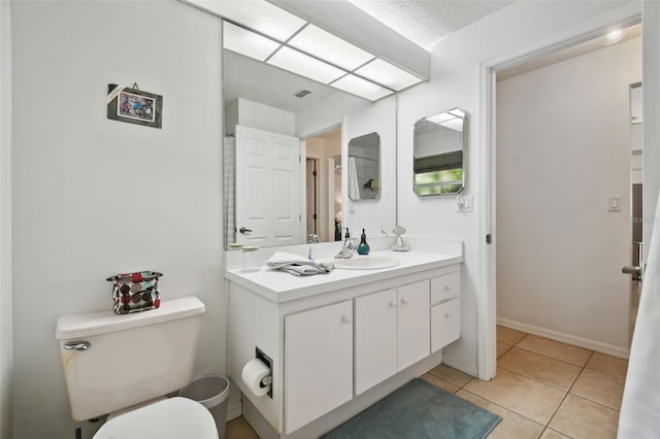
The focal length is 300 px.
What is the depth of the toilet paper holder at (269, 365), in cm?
134.4
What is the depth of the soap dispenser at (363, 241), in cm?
227.0
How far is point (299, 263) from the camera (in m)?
1.61
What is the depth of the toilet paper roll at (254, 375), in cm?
129.7
